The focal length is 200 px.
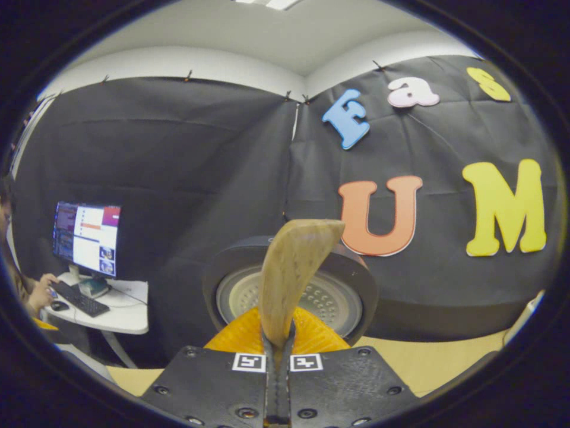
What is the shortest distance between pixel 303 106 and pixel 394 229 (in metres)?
1.021

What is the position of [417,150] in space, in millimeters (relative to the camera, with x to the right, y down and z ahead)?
(491, -281, 572)

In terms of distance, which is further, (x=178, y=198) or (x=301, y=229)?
(x=178, y=198)

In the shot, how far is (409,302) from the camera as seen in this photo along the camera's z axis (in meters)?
0.488

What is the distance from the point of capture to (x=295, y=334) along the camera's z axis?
90 millimetres

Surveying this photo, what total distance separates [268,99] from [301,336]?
140.2 centimetres

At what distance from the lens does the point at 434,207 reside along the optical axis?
1.646 feet

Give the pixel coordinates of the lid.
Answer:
(339, 303)

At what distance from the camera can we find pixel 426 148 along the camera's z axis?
54.2 cm

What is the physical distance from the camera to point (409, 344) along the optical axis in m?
0.388

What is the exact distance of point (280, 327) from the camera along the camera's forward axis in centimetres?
8.6

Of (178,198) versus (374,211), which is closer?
(374,211)

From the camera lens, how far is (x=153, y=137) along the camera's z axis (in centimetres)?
91.2

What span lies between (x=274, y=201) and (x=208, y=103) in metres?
0.831

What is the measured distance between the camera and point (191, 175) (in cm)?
96.8

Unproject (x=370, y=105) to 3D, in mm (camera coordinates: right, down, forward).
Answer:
(415, -603, 747)

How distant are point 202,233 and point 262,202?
1.174 ft

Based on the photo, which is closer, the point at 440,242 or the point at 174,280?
the point at 440,242
